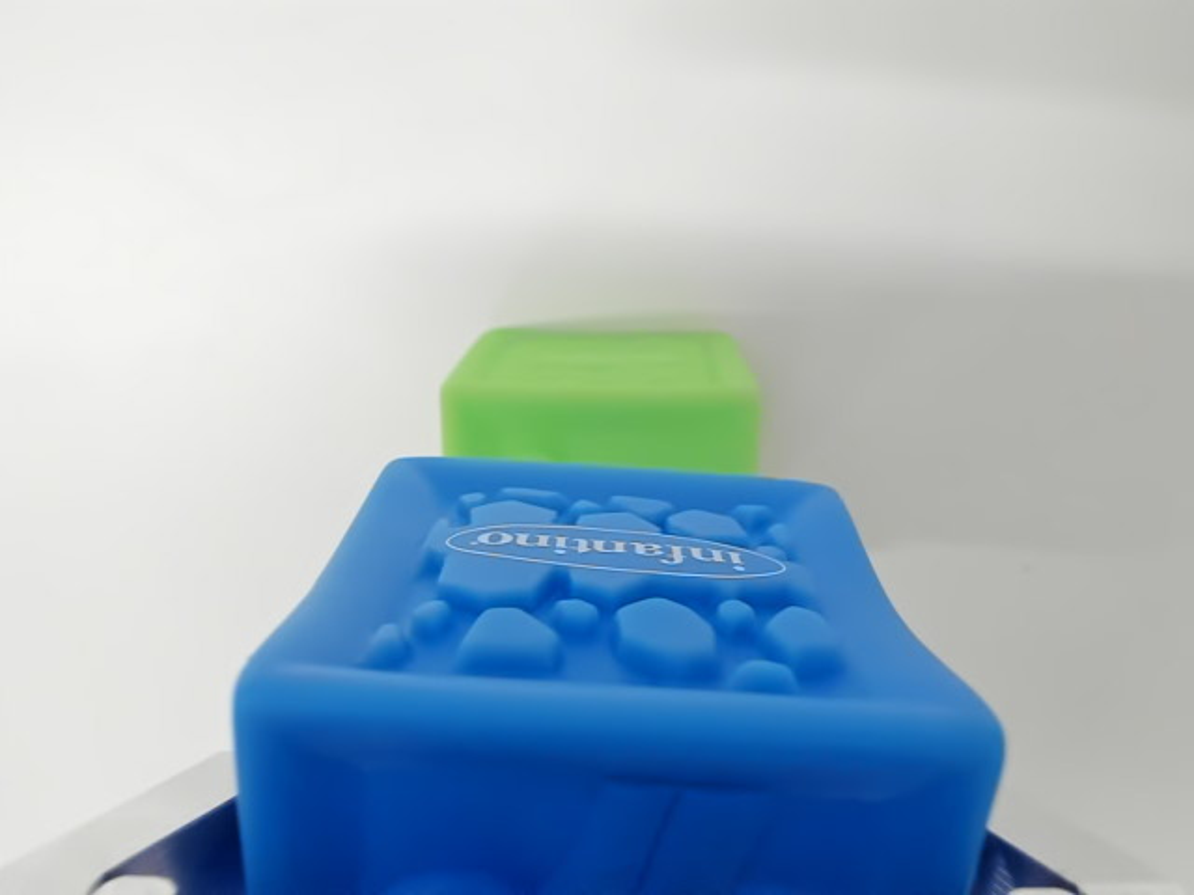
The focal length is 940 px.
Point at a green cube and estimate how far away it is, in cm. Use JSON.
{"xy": [616, 399], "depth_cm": 15.2}
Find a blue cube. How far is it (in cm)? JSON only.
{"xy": [553, 679], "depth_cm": 7.3}
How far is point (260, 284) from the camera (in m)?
0.20
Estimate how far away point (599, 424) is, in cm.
15.3
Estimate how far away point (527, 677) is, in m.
0.07
